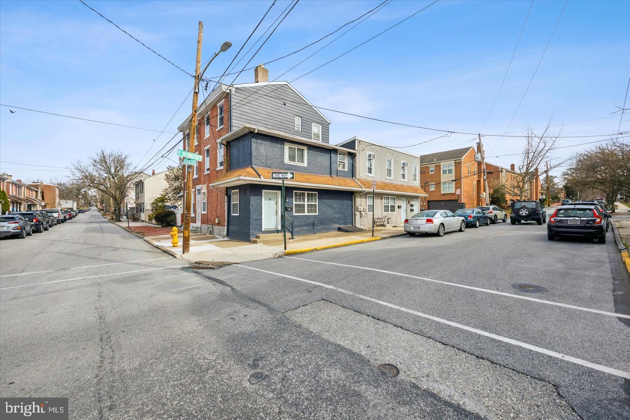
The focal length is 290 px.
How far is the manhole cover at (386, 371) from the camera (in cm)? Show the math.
Opposite edges: (378, 365), (398, 375)
Physical size ~ 22.9 cm
Apparent size = sqrt((398 - 378)**2 + (375 - 365)**2) = 22 px
Distance = focal length * physical size / apparent size = 290 * 22.9 / 22 = 301.9 cm
